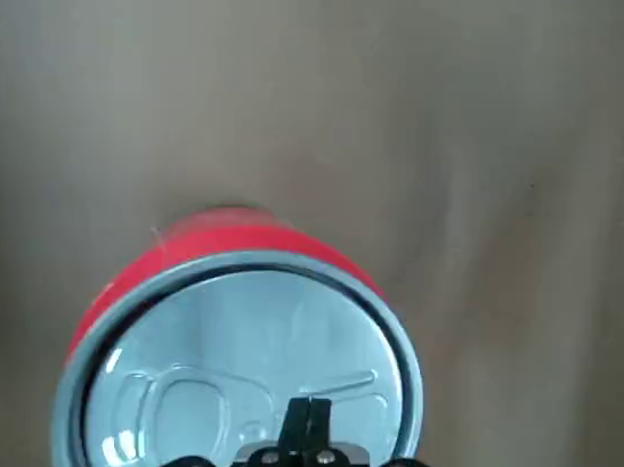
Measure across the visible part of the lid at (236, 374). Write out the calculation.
Physical span ≈ 12.1 cm
Edge pixels: (89, 387), (398, 360)
Span in the image = √((398 − 89)² + (387 − 360)²) = 310 px
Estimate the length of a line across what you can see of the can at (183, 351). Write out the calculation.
Physical span ≈ 12.9 cm
Edge pixels: (66, 366), (400, 325)
Span in the image = √((400 − 66)² + (366 − 325)²) = 337 px
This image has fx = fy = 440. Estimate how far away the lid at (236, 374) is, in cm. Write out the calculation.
Distance from the camera = focal length × physical span ÷ span in the image = 440 × 12.1 ÷ 310 = 17.2 cm
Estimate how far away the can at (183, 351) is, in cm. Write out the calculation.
Distance from the camera = focal length × physical span ÷ span in the image = 440 × 12.9 ÷ 337 = 16.8 cm
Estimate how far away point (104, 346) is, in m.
0.17
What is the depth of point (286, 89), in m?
0.37
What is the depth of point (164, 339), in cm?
17.0
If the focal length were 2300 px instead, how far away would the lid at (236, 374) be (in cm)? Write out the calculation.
Distance from the camera = focal length × physical span ÷ span in the image = 2300 × 12.1 ÷ 310 = 89.8 cm
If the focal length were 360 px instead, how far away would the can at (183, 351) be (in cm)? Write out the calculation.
Distance from the camera = focal length × physical span ÷ span in the image = 360 × 12.9 ÷ 337 = 13.8 cm
